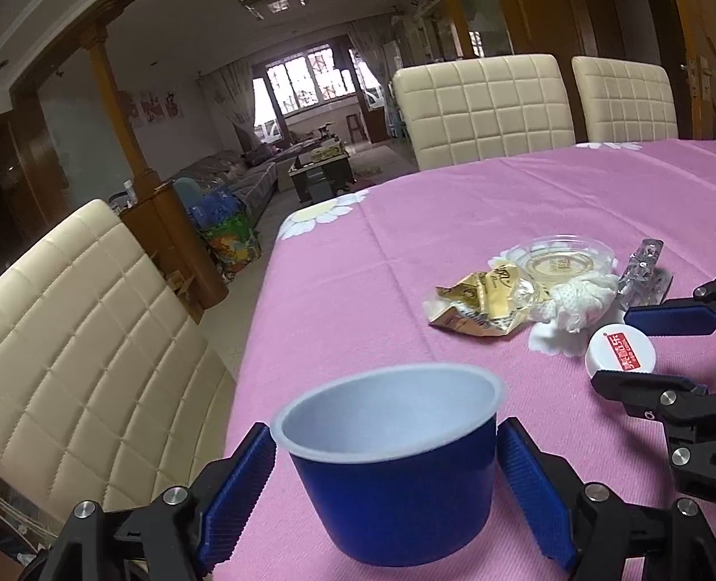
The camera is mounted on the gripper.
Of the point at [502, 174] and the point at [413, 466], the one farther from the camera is the point at [502, 174].
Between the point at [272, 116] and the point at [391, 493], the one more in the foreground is the point at [391, 493].
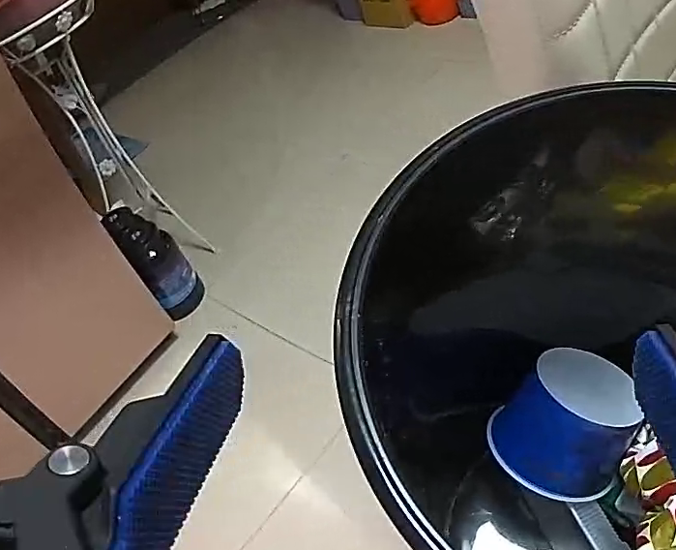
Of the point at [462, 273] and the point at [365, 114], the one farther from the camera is the point at [365, 114].
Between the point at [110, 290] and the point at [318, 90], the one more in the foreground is the point at [110, 290].
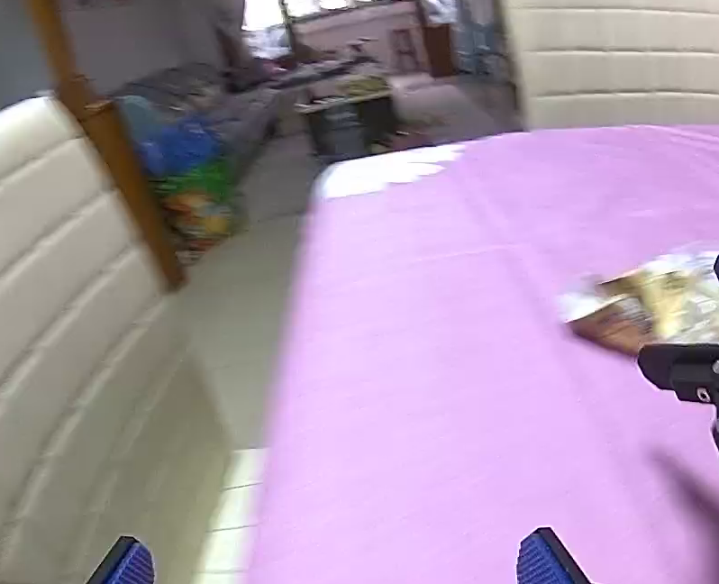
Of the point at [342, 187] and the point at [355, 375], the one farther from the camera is the point at [342, 187].
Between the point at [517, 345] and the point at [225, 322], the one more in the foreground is the point at [517, 345].
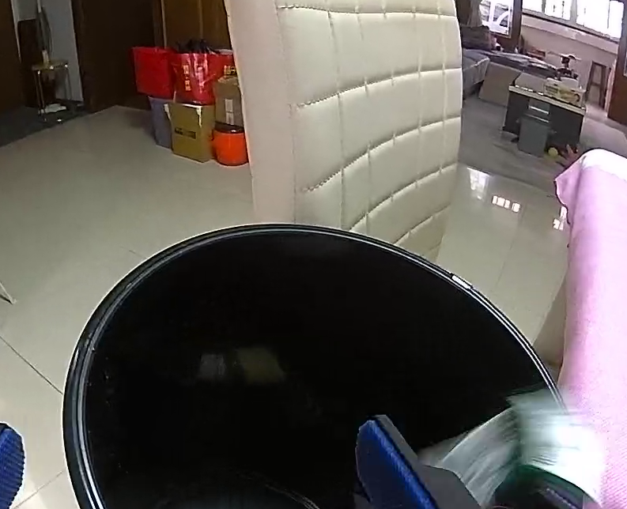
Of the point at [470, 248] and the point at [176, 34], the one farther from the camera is the point at [176, 34].
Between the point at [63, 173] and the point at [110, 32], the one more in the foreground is the point at [63, 173].
